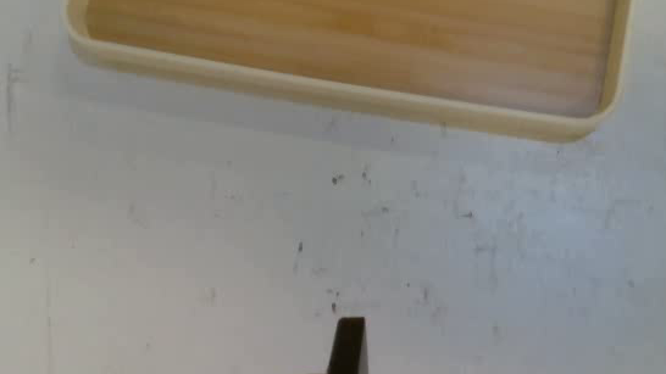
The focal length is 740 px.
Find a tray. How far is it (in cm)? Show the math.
Pixel: (355, 4)
Opposite edges: (70, 29), (627, 29)
Apparent span = 627 − 70 = 557 px
Physical span ≈ 28.9 cm
Depth = focal length × physical span / apparent span = 740 × 28.9 / 557 = 38.4 cm
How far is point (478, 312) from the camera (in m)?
0.37
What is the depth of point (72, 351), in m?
0.38
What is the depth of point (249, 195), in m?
0.38
